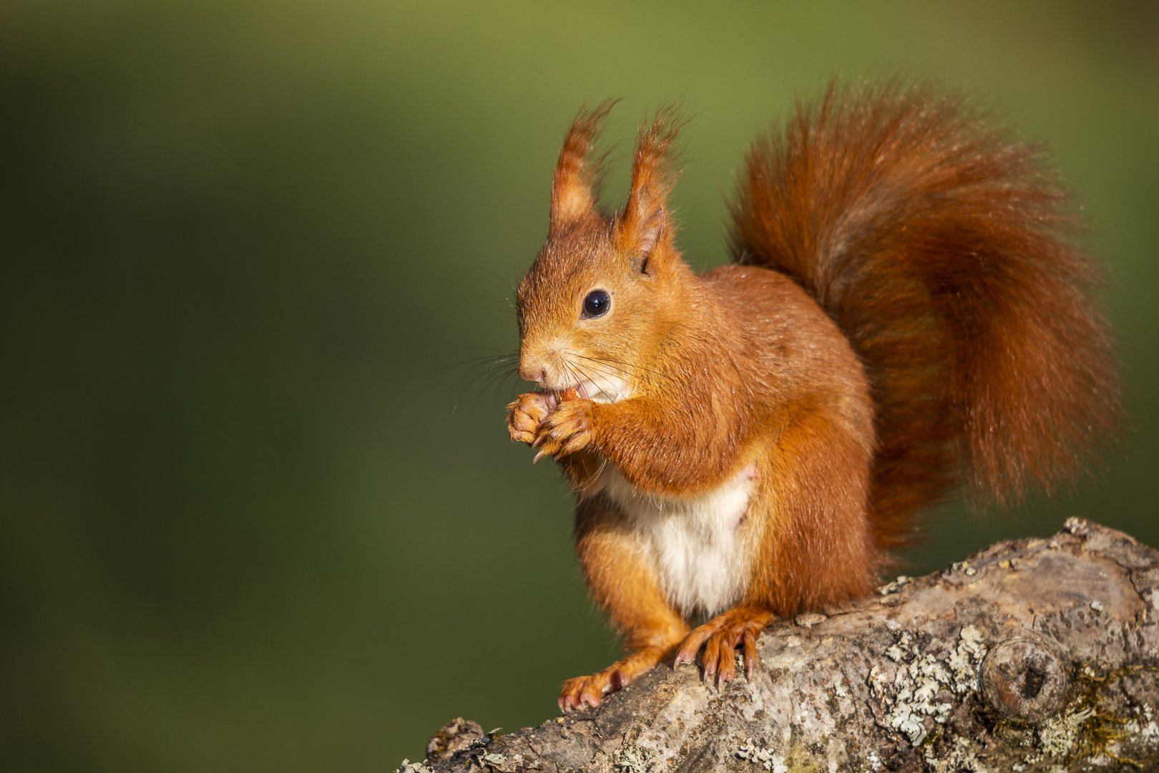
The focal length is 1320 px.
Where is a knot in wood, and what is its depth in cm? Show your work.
Pixel: (1024, 681)
Edge pixels: (986, 655), (1061, 707)
Span in the image = sqrt((1061 - 986)**2 + (707 - 655)**2) = 91 px
Actual span ~ 2.7 cm
Distance = focal length * actual span / span in the image = 1320 * 2.7 / 91 = 39.2 cm
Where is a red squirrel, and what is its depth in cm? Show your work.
Pixel: (800, 364)
Edge pixels: (577, 512), (1059, 192)
Span in the image = sqrt((1059 - 577)**2 + (512 - 192)**2) = 579 px
Actual span ~ 20.5 cm
Distance = focal length * actual span / span in the image = 1320 * 20.5 / 579 = 46.7 cm
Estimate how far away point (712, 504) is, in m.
0.463
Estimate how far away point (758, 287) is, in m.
0.486
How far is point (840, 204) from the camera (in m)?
0.494
